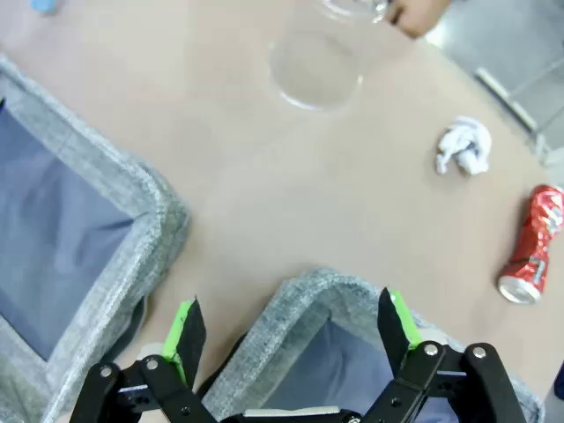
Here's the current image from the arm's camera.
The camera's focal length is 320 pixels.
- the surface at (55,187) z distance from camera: 9 inches.
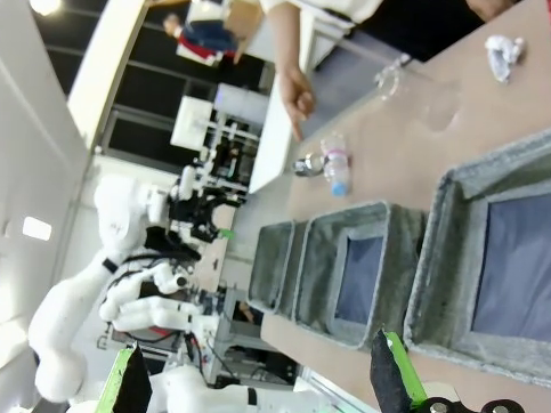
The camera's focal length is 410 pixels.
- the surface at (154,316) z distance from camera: 88 inches.
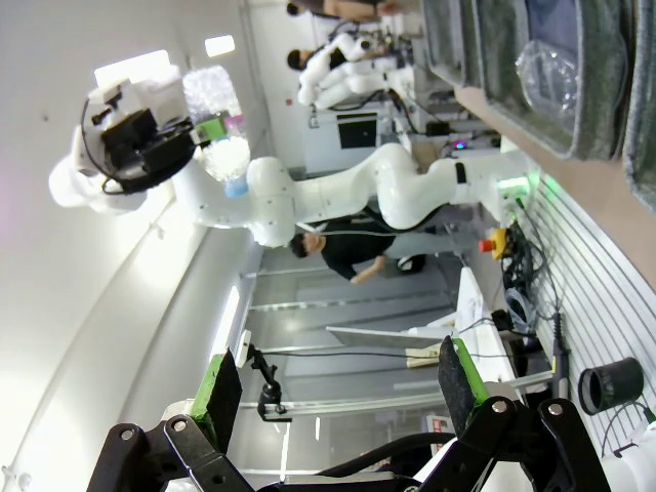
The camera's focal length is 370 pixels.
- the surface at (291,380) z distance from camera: 148 inches.
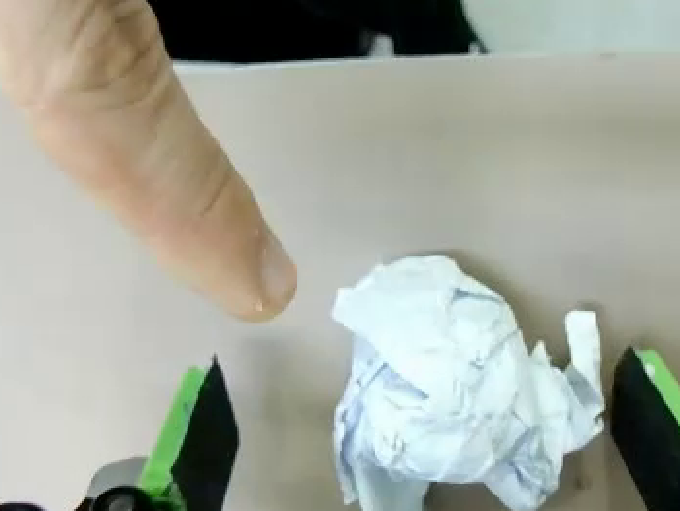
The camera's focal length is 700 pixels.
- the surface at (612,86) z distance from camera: 6 inches.
